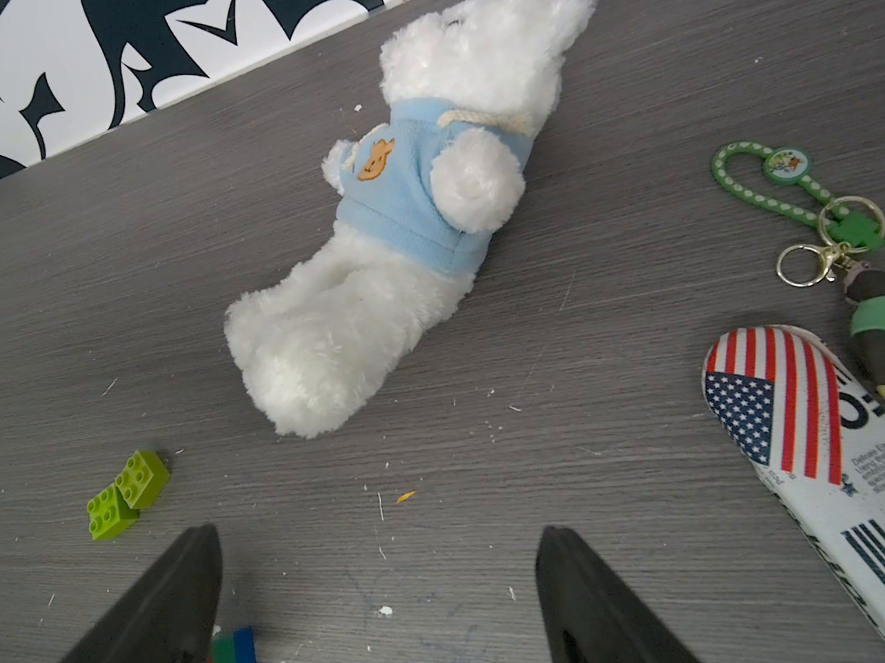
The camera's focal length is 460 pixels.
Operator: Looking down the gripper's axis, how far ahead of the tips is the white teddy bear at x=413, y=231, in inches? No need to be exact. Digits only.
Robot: 8
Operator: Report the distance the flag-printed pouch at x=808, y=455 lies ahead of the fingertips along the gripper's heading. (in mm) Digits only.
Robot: 97
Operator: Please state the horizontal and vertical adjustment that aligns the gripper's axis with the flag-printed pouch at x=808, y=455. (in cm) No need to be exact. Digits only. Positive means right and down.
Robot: +19, +7
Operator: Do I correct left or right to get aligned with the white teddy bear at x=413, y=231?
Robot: right
